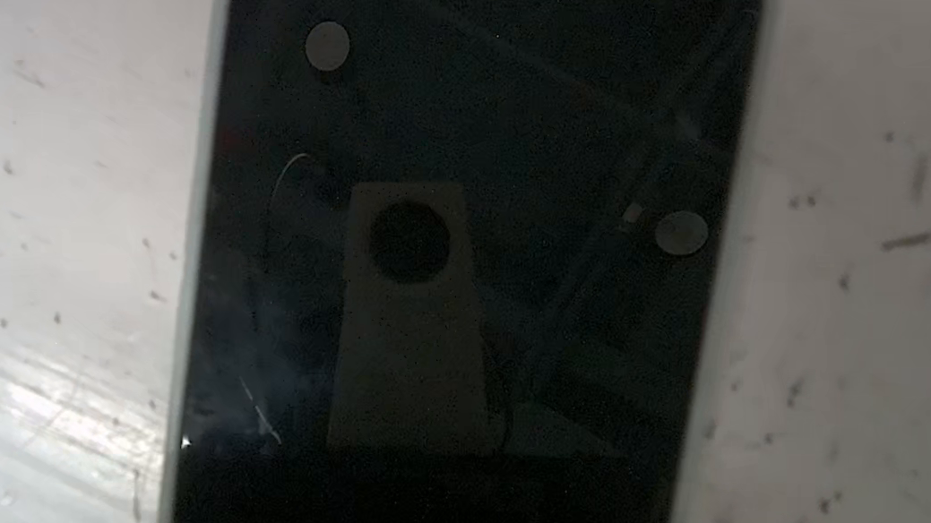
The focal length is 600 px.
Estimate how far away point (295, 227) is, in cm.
8.4
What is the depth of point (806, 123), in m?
0.09
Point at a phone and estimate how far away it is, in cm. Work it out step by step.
Location: (489, 25)
Endpoints: (179, 328), (695, 390)
Size in the image = sqrt((695 - 179)^2 + (390 - 328)^2) = 520 px
Actual size: about 7.4 cm
Depth = focal length * actual size / size in the image = 600 * 7.4 / 520 = 8.5 cm
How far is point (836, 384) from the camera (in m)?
0.09
